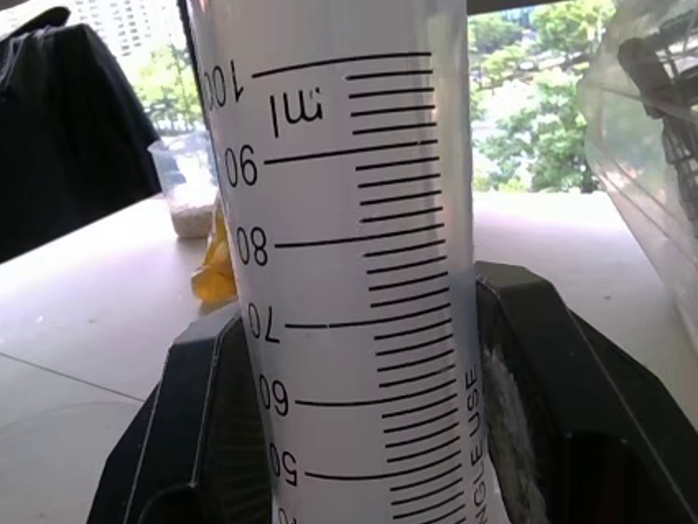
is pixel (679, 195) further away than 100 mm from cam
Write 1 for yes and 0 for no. 1
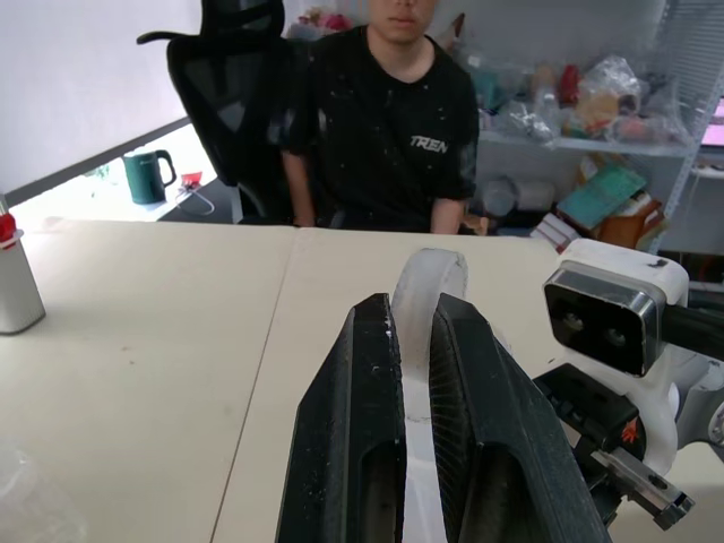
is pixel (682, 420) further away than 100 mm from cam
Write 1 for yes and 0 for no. 1
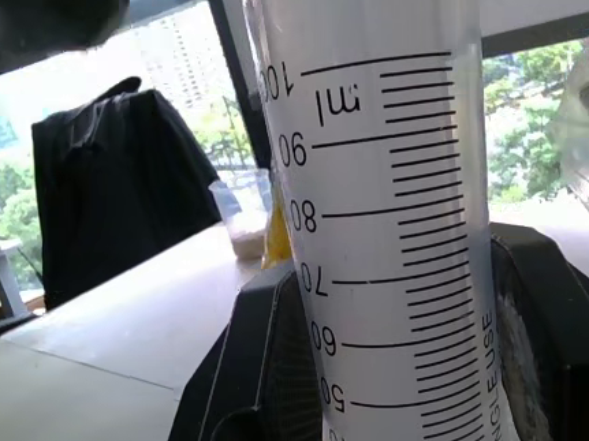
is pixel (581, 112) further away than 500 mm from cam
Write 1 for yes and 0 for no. 0
